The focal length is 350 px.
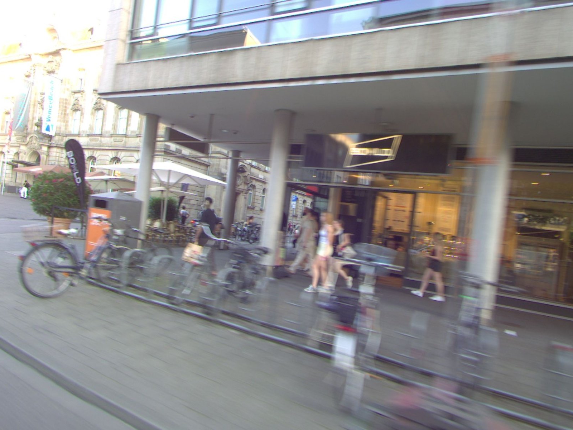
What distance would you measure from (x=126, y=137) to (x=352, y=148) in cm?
3313

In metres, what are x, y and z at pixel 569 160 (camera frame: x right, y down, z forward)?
(6.64, -1.22, 8.42)

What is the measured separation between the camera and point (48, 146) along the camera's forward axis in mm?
39203

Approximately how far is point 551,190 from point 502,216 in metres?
7.38

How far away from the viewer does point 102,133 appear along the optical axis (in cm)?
3679

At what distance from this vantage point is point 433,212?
14.8m

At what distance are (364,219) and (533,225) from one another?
629 centimetres

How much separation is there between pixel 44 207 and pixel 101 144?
28868mm

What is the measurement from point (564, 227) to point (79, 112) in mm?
43693

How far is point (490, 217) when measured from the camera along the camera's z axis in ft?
20.3

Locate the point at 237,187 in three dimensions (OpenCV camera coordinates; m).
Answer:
(-1.96, -1.04, 14.06)

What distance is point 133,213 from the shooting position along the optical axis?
24.0 ft

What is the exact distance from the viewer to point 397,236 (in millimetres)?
12897

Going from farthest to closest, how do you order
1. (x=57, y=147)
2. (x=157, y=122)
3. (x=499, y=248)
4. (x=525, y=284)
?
(x=57, y=147) → (x=525, y=284) → (x=157, y=122) → (x=499, y=248)

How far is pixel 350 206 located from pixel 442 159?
941 centimetres

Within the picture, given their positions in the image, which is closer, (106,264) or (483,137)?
(483,137)

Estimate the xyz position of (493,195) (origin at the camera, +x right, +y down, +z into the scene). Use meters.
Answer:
(3.58, -0.32, 6.19)

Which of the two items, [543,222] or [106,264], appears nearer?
[106,264]

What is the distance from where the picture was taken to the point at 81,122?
38510 mm

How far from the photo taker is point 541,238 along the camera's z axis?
11.6 m

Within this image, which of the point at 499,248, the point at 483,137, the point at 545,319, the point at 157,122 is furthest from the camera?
the point at 157,122

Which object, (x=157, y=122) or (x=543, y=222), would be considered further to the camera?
(x=543, y=222)

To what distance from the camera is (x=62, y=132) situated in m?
39.5
